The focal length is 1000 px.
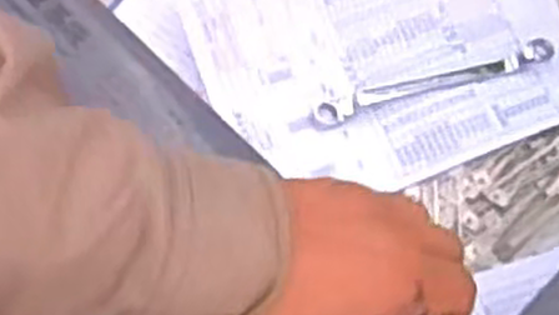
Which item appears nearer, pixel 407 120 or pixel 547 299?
pixel 547 299

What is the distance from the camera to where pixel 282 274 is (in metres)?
0.357

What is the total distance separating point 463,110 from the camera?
0.756 meters

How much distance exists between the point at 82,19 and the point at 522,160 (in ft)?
1.268

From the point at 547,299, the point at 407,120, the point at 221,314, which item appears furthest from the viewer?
the point at 407,120

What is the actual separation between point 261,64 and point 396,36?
0.109 metres

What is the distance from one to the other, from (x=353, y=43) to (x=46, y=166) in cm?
48.4

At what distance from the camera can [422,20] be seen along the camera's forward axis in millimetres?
785

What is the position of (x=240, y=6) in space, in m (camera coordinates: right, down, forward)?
(-0.030, -0.115, 0.765)

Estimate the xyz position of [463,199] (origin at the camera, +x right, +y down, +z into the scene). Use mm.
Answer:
(137, 31, 742)

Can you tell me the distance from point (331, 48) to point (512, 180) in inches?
6.75

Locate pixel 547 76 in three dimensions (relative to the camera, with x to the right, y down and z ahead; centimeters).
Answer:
(20.7, -6.2, 76.3)

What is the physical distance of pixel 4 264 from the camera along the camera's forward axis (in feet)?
1.050

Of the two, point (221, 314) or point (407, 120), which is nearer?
point (221, 314)

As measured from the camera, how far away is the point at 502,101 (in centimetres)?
75.8

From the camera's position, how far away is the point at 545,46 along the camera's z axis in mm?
769

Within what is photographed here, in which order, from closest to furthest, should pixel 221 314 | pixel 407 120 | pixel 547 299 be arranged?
pixel 221 314 < pixel 547 299 < pixel 407 120

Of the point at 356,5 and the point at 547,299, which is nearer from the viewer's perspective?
the point at 547,299

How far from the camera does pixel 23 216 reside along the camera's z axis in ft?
1.039

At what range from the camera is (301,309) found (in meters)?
0.365

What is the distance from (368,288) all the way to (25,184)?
132 mm

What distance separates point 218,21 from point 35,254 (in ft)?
1.505

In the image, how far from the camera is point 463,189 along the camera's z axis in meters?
0.743
